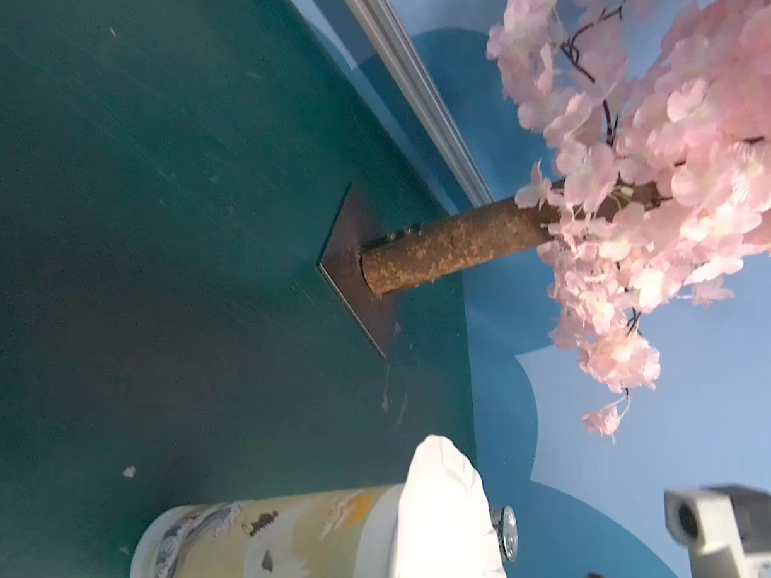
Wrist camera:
how far do the fingers have to go forward to get to the dark base plate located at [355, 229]
(a) 7.8 inches
(b) 15.9 inches
(b)
Are you pointing at the dark base plate closely enough that the miss is under 0.6 inches?
(a) No
(b) Yes
(a)
